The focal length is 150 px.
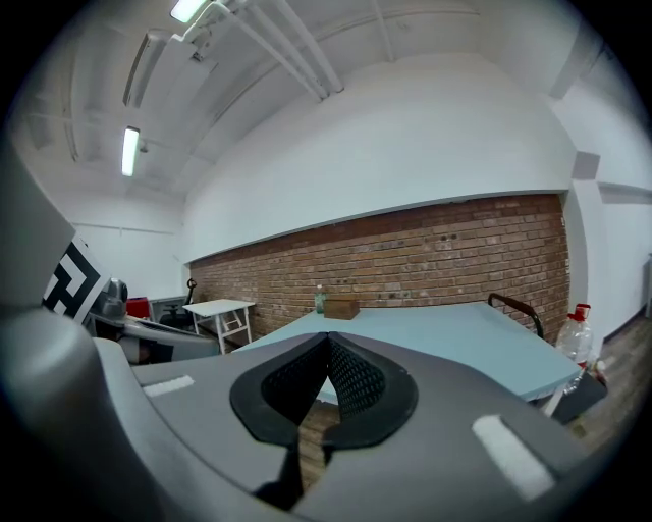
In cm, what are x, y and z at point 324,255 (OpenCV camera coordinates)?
(-2.7, -2.8, 126.5)

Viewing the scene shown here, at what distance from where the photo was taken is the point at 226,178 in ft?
6.16

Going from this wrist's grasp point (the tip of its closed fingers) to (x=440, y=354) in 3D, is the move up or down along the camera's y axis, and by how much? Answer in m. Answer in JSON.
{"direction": "down", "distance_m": 0.272}

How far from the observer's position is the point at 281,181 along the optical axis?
1327 millimetres

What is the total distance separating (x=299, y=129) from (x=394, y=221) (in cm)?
129.8

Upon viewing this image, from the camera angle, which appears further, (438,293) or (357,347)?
(438,293)

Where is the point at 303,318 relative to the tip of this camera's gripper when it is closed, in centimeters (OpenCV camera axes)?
(-16.1, 35.4, 89.2)

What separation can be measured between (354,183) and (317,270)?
0.75 meters

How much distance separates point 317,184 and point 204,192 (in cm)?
260.3

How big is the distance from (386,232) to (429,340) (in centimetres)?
73.4

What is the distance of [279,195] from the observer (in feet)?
4.37

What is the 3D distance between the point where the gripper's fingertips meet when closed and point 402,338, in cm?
63.7

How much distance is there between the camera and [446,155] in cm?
72.0

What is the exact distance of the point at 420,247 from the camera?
0.94 metres

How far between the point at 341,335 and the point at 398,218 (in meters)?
1.08

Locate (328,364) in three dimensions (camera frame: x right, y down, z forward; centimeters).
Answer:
(0.1, 7.6, 9.8)

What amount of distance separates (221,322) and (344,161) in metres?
1.87

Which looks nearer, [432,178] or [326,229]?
[432,178]

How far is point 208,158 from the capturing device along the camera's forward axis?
83.90 inches

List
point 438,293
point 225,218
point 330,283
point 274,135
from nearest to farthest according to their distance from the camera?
point 438,293, point 330,283, point 274,135, point 225,218

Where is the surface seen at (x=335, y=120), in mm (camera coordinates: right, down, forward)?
(69, -1200, 1073)

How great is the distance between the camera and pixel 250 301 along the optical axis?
5.655ft

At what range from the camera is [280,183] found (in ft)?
4.38

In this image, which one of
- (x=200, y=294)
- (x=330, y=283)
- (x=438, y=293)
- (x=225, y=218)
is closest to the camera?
(x=438, y=293)

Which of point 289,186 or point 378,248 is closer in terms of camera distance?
point 378,248

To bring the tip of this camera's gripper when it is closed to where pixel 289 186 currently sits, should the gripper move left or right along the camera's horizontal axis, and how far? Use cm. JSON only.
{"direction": "left", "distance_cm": 33.2}

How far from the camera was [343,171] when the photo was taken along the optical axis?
1044 millimetres
